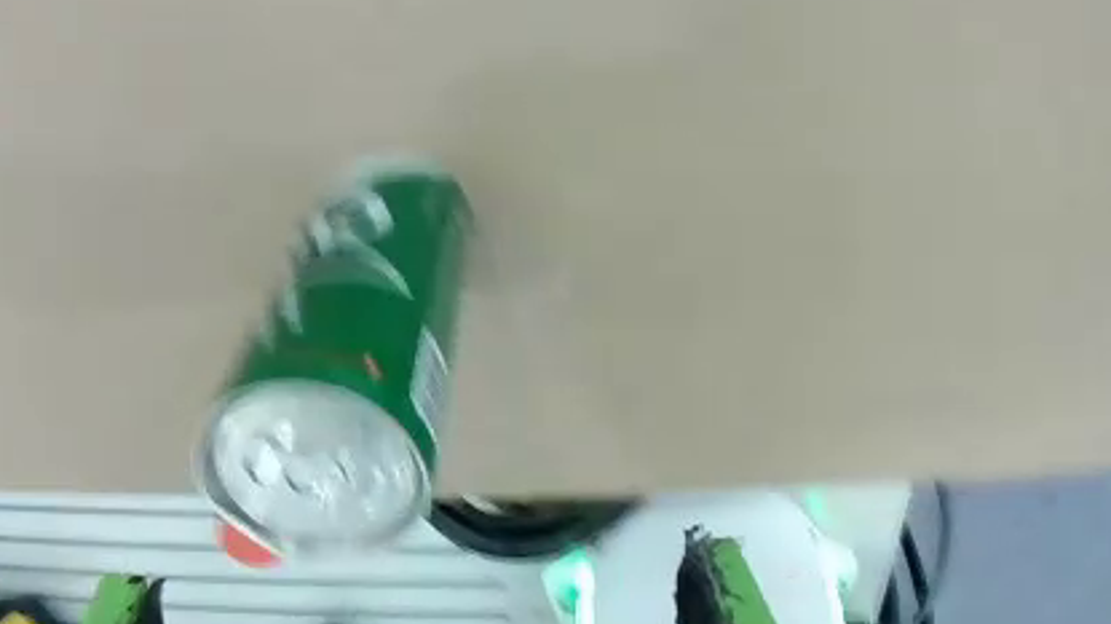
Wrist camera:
From the image, the width of the green can at (x=325, y=421) is estimated at 2 in.
